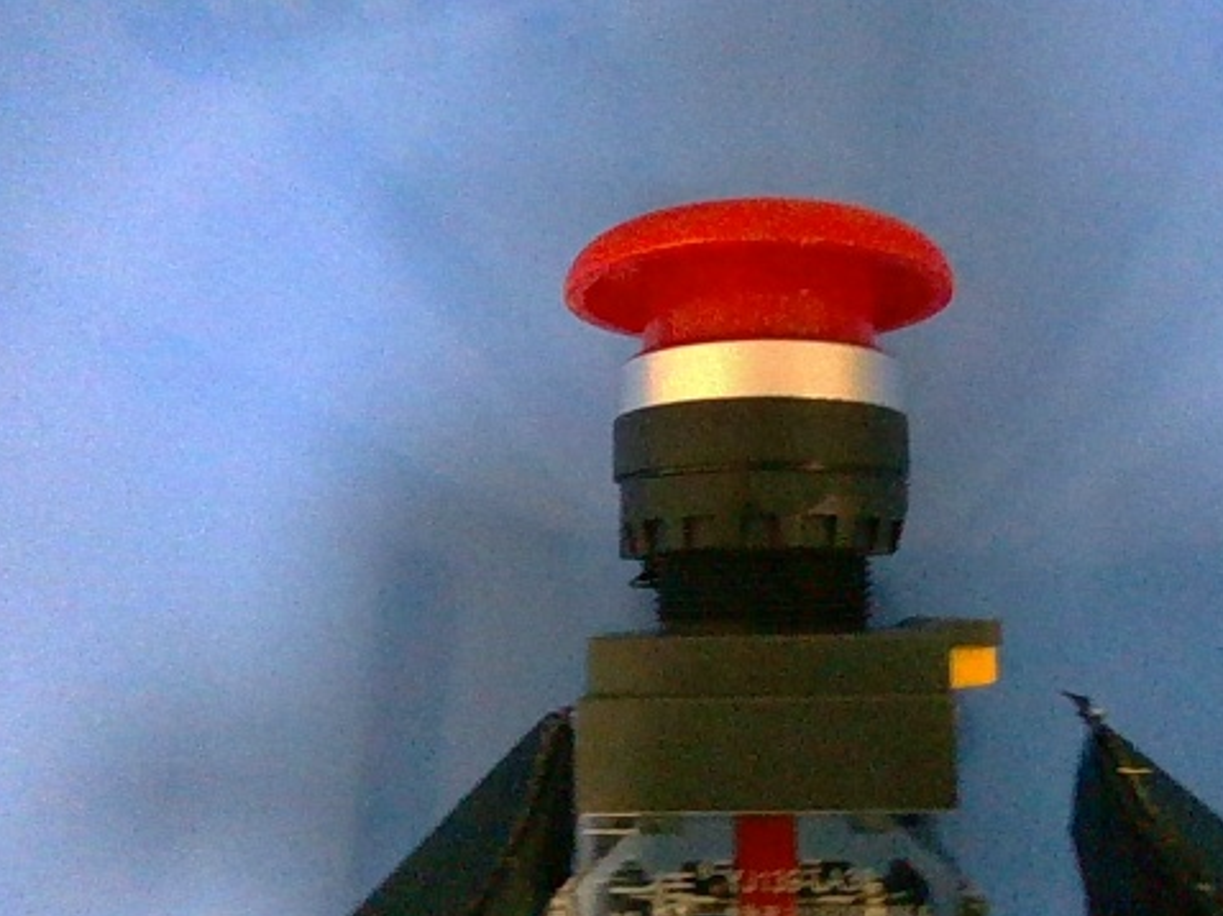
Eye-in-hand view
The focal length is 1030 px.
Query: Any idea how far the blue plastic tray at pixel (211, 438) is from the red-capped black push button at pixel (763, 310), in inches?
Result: around 3.0 in
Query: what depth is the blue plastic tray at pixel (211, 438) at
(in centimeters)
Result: around 12.5 cm
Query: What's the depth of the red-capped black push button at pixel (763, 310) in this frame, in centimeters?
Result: around 8.9 cm
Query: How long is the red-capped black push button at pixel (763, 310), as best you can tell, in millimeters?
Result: around 33 mm
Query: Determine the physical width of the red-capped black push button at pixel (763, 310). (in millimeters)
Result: around 12 mm
